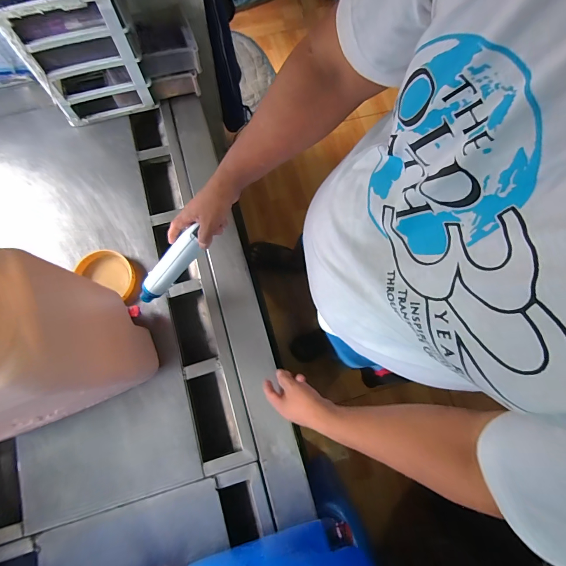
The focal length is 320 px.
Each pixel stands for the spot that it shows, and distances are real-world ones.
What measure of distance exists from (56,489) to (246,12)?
2.08m

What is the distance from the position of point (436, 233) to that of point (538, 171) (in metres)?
0.08

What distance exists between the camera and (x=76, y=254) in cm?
68.3

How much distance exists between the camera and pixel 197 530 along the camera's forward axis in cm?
59.5

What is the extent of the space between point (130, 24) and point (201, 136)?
0.793 ft

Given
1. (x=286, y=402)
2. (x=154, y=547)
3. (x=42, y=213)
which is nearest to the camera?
(x=286, y=402)

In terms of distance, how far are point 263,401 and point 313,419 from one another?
20.1 centimetres

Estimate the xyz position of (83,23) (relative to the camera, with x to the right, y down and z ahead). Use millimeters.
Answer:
(-366, -476, 575)

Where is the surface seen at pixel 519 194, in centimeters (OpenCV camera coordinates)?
(14.0, -5.3, 19.0)

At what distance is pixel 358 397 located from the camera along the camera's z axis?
1.24m

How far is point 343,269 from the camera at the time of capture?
33.5cm

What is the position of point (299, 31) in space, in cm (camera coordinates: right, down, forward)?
(8.1, -127.8, 160.6)

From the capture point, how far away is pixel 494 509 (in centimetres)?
29.3

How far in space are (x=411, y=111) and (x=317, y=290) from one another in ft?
0.72

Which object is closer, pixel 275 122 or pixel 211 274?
pixel 275 122

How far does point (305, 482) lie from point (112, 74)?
927 millimetres

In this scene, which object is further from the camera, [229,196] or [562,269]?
[229,196]

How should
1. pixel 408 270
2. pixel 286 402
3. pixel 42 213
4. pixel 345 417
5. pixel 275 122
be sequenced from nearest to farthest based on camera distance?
pixel 408 270 < pixel 275 122 < pixel 345 417 < pixel 286 402 < pixel 42 213

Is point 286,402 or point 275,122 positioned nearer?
point 275,122

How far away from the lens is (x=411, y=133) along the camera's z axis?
230mm

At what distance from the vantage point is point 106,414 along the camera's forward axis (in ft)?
2.18

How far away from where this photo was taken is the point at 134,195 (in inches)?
28.61

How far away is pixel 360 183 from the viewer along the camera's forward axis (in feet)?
1.06
